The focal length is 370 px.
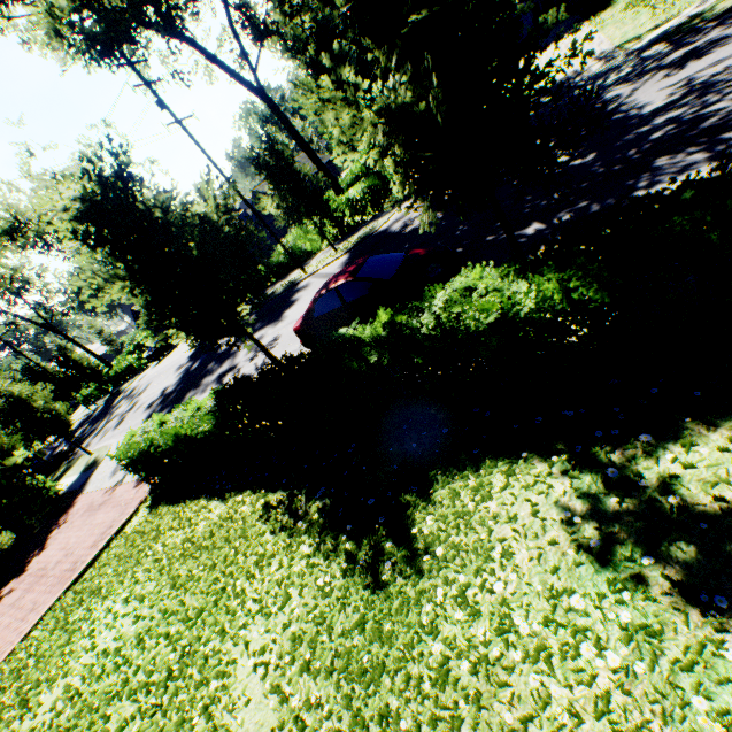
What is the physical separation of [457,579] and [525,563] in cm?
69

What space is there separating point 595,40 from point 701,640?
23.2 meters

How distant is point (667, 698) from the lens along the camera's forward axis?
7.59 feet

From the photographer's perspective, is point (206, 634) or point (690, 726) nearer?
point (690, 726)

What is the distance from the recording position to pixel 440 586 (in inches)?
145

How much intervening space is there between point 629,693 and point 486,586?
1.23 m

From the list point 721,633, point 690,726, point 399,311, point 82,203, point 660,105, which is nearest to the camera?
point 690,726

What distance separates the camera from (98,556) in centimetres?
1019

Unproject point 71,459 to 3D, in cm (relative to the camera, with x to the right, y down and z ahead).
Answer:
(-2081, 655, 2601)

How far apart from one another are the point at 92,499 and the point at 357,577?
16185 mm

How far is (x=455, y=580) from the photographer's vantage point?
364 centimetres

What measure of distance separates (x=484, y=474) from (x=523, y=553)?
109cm

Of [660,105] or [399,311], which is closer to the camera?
[399,311]

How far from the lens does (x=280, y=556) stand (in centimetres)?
552

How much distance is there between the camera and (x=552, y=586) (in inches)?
125

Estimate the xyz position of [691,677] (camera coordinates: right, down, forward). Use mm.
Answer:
(2075, 1984, 2354)

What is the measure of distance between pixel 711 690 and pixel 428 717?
190 cm

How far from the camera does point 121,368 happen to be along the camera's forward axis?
39371mm

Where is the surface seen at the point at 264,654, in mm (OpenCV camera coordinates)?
(-1187, 3384, 4328)

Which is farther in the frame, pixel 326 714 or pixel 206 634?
pixel 206 634

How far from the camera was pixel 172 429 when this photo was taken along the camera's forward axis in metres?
9.07

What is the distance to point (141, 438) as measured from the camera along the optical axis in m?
10.3

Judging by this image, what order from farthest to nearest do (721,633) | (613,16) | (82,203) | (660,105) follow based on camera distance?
(613,16)
(660,105)
(82,203)
(721,633)
